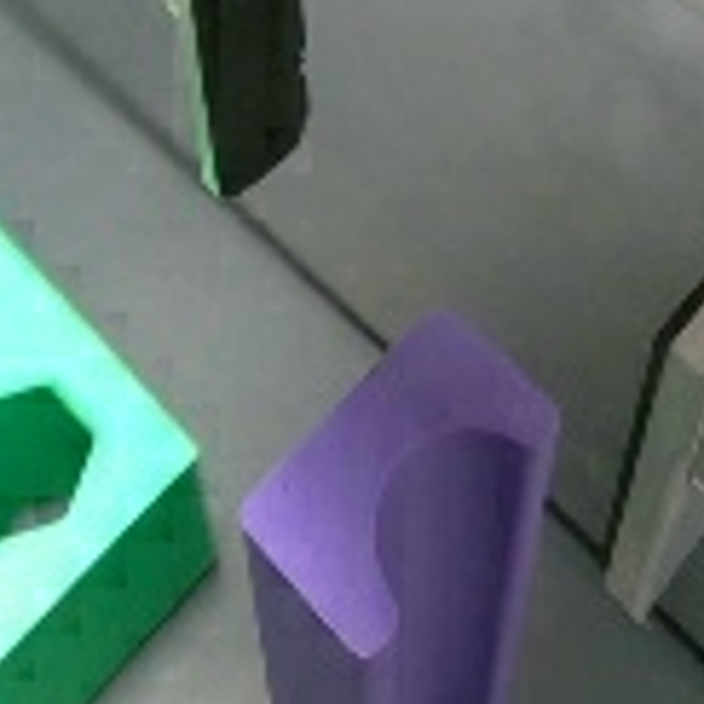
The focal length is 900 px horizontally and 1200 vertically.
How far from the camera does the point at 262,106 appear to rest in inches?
6.34

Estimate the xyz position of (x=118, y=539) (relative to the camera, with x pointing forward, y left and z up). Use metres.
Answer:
(0.289, 0.075, -0.045)

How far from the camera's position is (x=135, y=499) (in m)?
0.294

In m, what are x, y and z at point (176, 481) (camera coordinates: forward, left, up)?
(0.300, 0.058, -0.033)

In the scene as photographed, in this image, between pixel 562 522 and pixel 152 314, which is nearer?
pixel 562 522

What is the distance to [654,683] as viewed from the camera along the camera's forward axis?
308mm

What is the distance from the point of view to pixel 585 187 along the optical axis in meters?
0.338

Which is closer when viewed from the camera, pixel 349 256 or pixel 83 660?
pixel 83 660

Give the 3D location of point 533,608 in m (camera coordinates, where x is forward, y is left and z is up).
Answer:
(0.325, -0.067, -0.071)

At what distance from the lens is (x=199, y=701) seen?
31.0cm

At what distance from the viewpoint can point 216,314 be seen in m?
0.406

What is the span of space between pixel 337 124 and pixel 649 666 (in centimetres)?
21.4

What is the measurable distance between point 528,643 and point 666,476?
214mm

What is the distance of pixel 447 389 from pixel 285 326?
0.728 feet

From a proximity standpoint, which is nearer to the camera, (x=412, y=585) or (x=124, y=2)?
(x=412, y=585)

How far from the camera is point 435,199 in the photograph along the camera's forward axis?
373 mm

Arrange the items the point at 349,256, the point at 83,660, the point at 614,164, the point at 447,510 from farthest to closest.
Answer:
the point at 349,256 > the point at 614,164 > the point at 83,660 > the point at 447,510

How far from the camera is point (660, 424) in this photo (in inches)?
4.51

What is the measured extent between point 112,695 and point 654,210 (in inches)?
9.11

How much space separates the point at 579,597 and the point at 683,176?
0.390 ft

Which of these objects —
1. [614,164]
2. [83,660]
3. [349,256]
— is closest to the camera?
[83,660]

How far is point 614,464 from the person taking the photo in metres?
0.327

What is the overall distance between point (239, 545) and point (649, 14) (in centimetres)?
20.8
